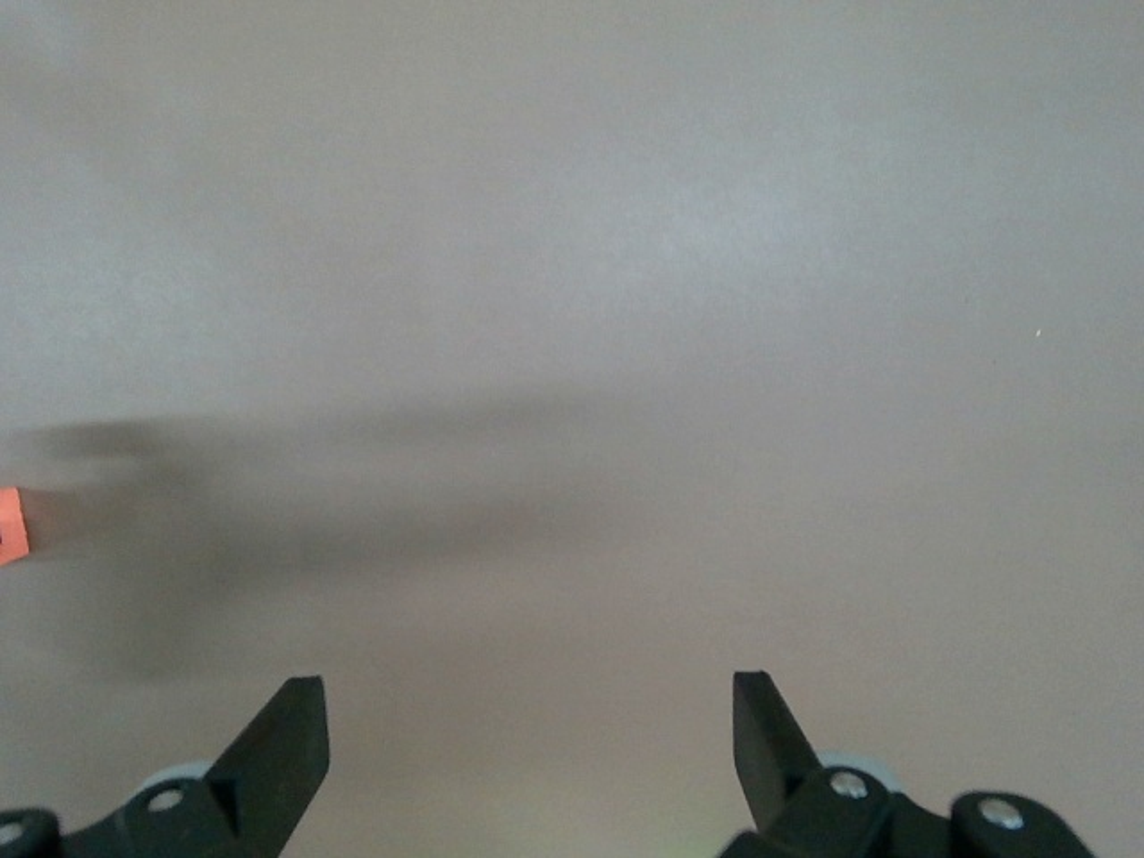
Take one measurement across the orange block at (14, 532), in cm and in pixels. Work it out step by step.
True span ≈ 6.6 cm
Edges: (14, 488), (14, 560)
Span in pixels = 560 − 488 = 72 px
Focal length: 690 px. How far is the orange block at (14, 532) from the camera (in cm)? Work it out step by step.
Distance from the camera = focal length × true span / span in pixels = 690 × 6.6 / 72 = 63.2 cm
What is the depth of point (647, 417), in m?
0.594
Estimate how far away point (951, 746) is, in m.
0.638
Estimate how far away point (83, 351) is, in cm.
60.5
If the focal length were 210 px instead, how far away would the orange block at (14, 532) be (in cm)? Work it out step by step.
Distance from the camera = focal length × true span / span in pixels = 210 × 6.6 / 72 = 19.2 cm
